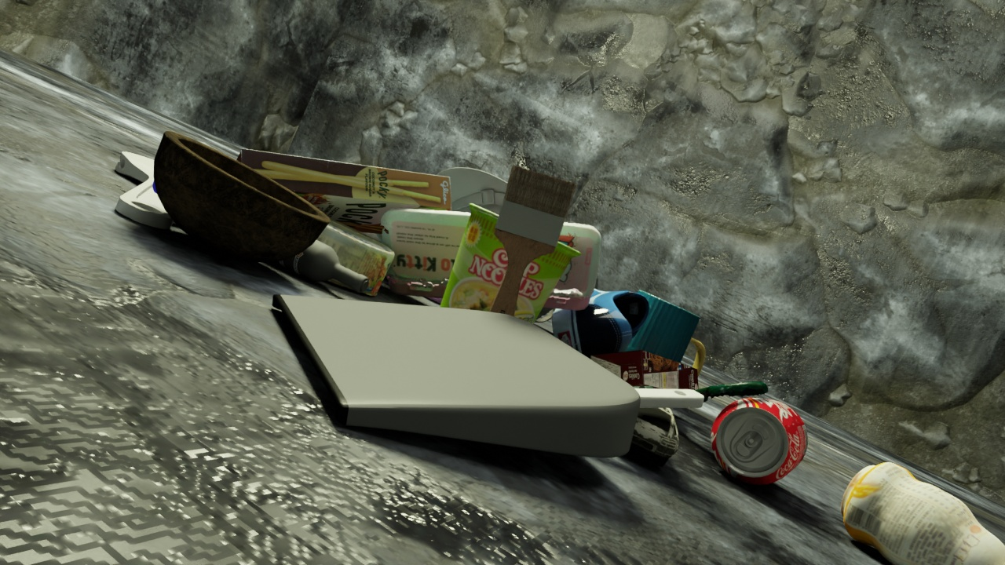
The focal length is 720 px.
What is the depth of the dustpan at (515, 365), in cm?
40.3
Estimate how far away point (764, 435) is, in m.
0.54
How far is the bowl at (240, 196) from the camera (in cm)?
50.1
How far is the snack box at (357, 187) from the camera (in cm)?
66.6
